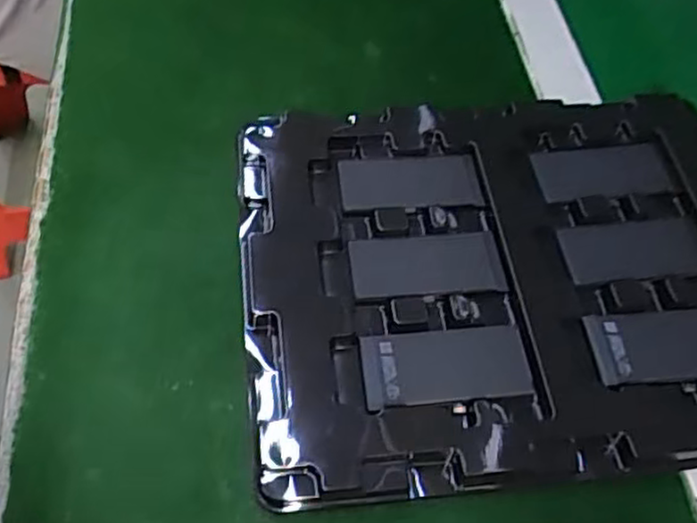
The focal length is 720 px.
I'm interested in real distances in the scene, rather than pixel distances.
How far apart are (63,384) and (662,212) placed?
12.45 inches

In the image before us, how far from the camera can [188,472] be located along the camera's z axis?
30.7cm

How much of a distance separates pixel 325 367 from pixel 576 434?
115 millimetres

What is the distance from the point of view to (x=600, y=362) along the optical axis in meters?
0.335

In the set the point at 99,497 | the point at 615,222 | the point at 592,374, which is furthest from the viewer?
the point at 615,222

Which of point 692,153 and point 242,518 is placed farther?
point 692,153

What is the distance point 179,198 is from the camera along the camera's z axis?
38.9cm

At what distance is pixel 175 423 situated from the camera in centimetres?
31.8

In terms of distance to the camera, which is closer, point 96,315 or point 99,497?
point 99,497

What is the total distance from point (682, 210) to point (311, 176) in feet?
0.666

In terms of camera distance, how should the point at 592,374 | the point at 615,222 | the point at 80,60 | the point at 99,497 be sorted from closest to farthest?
the point at 99,497, the point at 592,374, the point at 615,222, the point at 80,60

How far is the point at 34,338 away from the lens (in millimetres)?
337

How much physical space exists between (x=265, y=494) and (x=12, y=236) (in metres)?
0.981

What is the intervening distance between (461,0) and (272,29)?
130mm

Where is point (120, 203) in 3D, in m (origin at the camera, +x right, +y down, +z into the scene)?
(-0.124, -0.032, 0.387)

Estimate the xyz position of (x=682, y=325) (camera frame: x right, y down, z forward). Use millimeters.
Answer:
(162, 31, 347)

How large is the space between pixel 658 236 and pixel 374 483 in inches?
7.98

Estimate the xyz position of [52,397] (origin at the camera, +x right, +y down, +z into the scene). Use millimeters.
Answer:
(-131, 60, 318)

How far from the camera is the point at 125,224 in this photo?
1.249ft

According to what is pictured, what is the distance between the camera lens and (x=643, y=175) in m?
0.400

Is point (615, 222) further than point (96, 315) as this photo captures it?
Yes

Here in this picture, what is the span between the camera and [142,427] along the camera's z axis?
0.315m

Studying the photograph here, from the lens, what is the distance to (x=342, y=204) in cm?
38.2
